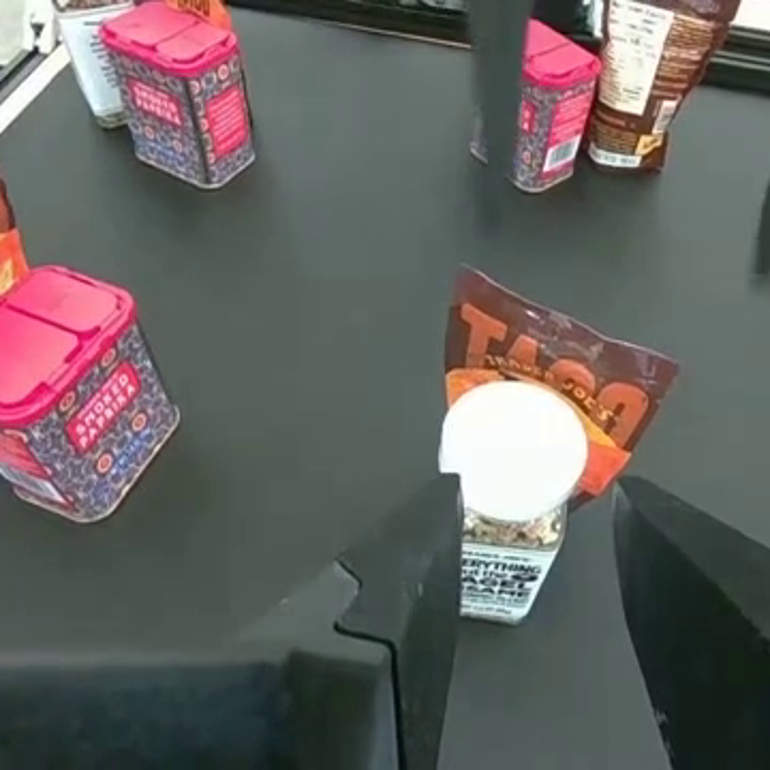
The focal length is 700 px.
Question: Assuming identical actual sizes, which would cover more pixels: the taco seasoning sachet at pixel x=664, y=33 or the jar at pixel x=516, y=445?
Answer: the jar

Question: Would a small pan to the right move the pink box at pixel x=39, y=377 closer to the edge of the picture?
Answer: yes

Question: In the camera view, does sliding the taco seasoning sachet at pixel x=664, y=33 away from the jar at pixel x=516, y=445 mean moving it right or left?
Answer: right

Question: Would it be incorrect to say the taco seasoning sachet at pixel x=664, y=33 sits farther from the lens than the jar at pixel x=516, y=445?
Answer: no

